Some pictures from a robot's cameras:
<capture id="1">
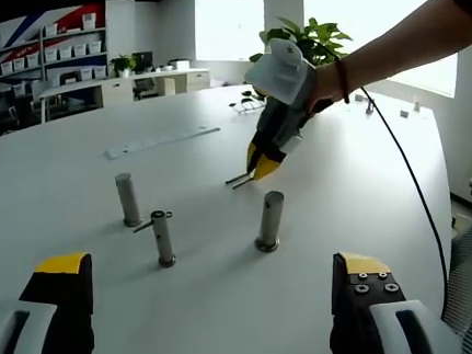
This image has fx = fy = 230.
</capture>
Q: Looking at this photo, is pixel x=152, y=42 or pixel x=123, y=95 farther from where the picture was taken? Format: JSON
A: {"answer": "pixel x=152, y=42"}
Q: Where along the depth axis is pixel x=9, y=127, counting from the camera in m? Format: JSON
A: {"answer_m": 2.69}
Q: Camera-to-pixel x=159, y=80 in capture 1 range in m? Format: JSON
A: {"answer_m": 3.72}
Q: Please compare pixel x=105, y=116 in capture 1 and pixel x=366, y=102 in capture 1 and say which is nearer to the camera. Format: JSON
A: {"answer": "pixel x=105, y=116 in capture 1"}
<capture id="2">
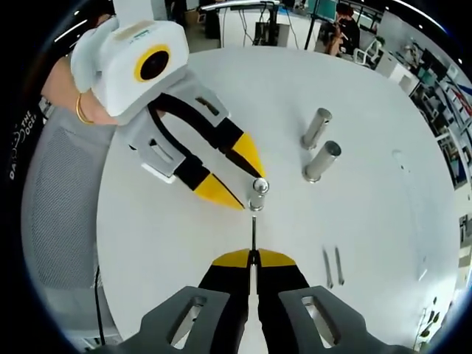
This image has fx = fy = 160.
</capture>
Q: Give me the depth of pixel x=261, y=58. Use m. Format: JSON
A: {"answer_m": 0.32}
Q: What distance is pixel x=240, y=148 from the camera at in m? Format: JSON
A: {"answer_m": 0.13}
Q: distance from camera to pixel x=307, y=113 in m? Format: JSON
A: {"answer_m": 0.24}
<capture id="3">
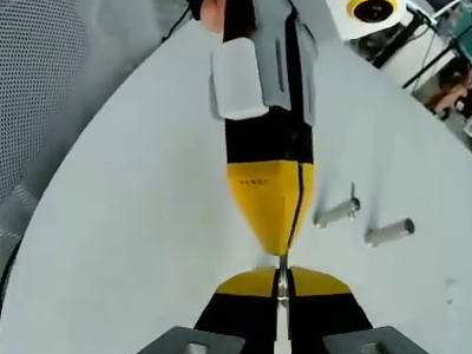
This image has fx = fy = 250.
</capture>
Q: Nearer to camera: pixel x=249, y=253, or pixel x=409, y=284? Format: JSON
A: {"answer": "pixel x=249, y=253"}
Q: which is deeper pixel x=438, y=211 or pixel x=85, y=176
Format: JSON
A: {"answer": "pixel x=438, y=211"}
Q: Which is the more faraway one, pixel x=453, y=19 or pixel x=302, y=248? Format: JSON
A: {"answer": "pixel x=453, y=19"}
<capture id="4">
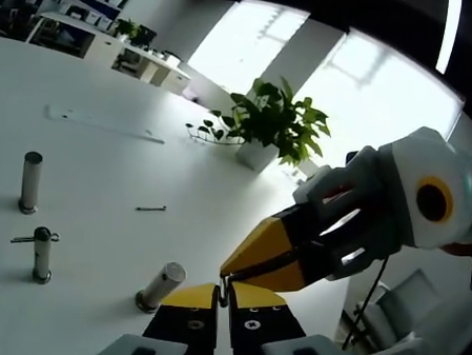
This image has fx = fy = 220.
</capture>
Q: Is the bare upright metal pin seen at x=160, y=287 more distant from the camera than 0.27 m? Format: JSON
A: {"answer": false}
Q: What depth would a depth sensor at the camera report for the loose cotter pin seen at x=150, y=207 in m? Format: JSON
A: {"answer_m": 0.30}
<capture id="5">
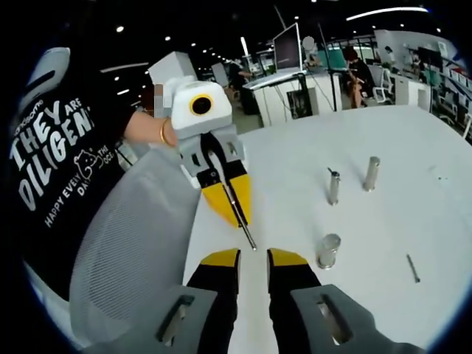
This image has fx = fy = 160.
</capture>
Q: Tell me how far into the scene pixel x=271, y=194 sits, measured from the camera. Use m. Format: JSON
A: {"answer_m": 0.30}
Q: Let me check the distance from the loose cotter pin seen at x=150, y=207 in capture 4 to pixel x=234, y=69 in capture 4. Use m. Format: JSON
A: {"answer_m": 3.56}
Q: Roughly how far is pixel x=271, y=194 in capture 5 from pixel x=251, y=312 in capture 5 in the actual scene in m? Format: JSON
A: {"answer_m": 0.21}
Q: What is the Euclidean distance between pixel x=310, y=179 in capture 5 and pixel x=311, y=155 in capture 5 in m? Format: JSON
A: {"answer_m": 0.09}
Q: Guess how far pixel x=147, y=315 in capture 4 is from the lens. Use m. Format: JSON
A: {"answer_m": 0.17}
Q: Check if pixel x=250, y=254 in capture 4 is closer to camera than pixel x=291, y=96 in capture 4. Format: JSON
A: {"answer": true}
